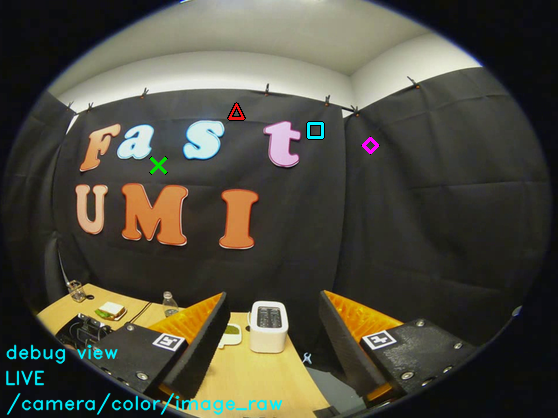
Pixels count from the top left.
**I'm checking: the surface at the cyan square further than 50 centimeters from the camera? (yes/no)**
yes

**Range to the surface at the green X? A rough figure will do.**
74 centimeters

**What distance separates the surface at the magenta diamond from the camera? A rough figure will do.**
82 centimeters

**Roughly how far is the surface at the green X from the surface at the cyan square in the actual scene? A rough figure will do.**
83 centimeters

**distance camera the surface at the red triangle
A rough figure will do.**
84 centimeters

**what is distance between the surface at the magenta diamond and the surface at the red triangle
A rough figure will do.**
72 centimeters

